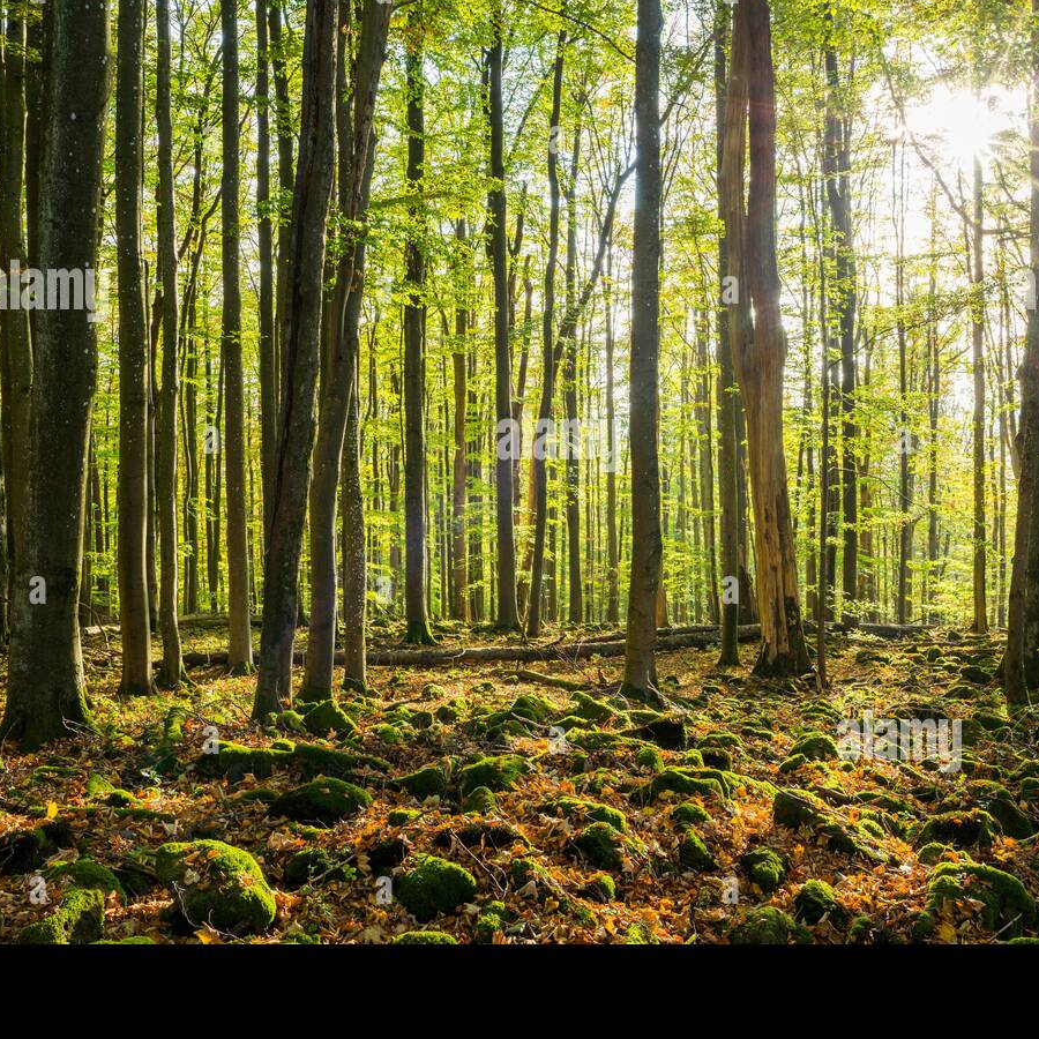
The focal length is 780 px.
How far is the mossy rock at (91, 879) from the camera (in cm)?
382.2
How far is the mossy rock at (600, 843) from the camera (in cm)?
460.5
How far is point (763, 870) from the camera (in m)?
4.543
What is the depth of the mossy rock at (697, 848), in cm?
474.2
